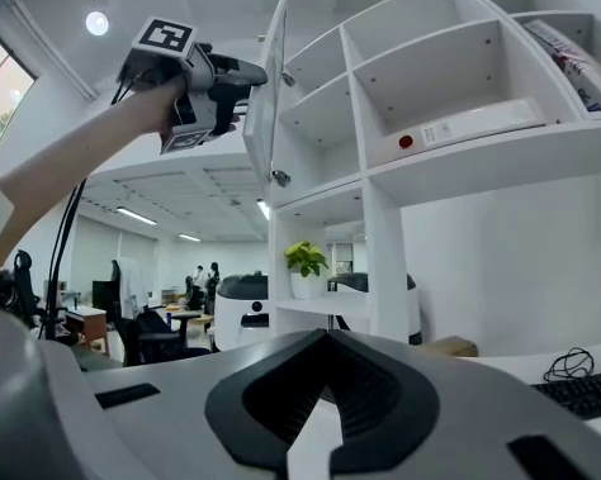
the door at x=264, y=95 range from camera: 25.5 cm
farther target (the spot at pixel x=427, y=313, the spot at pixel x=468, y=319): the spot at pixel x=427, y=313
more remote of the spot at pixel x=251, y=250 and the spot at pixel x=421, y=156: the spot at pixel x=251, y=250
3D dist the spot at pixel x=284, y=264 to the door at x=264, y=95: 38.7 cm
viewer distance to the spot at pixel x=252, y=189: 328.5 cm
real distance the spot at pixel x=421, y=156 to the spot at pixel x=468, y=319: 99.2 cm
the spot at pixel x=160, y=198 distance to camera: 345.1 cm
